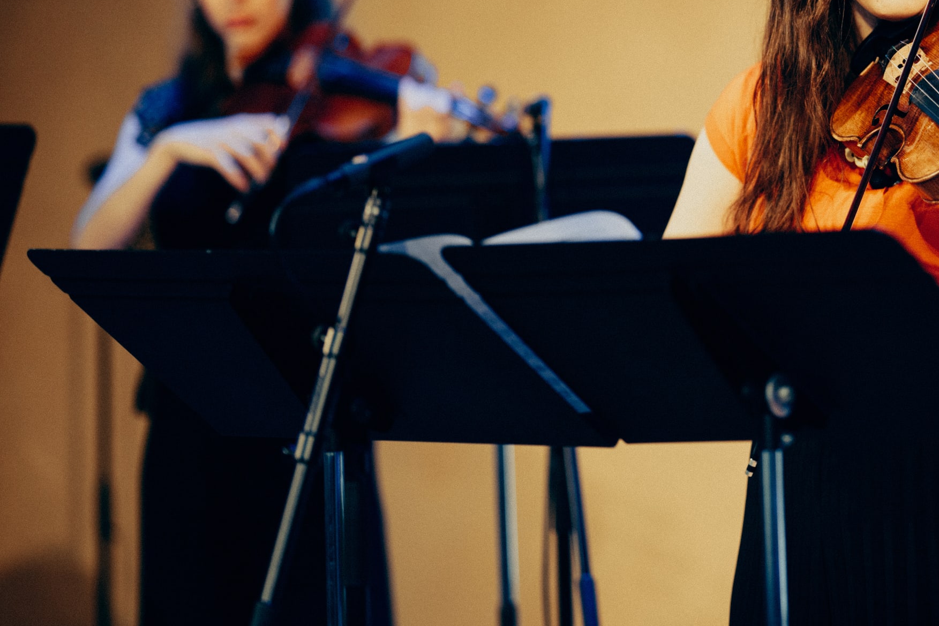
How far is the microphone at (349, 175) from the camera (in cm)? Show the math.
Edge pixels: (269, 225), (429, 135)
Real size across the view ≈ 20.6 cm
Size in pixels = sqrt((429 - 269)^2 + (225 - 135)^2) = 184 px
Focal length ≈ 5450 px
Depth = focal length * real size / size in pixels = 5450 * 20.6 / 184 = 610.2 cm
